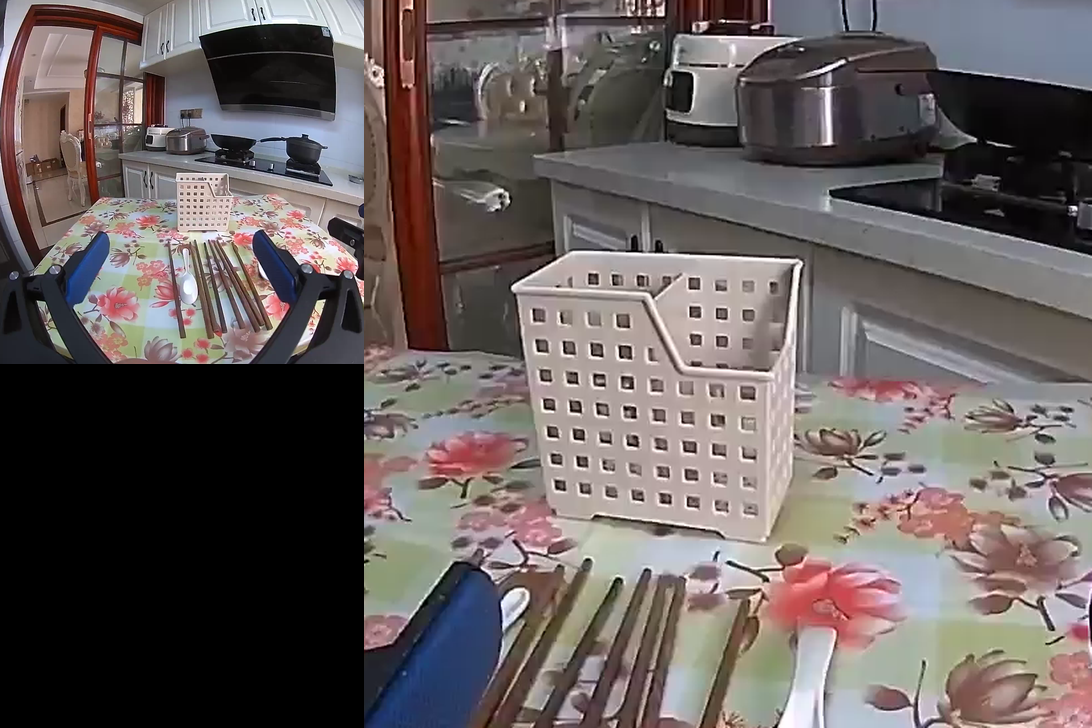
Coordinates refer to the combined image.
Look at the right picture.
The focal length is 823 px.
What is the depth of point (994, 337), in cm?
81.0
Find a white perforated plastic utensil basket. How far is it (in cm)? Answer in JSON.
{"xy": [659, 396], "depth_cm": 44.1}
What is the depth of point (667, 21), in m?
1.80
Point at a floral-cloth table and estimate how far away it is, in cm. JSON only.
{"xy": [1057, 516], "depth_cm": 49.3}
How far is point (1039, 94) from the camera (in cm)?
88.7
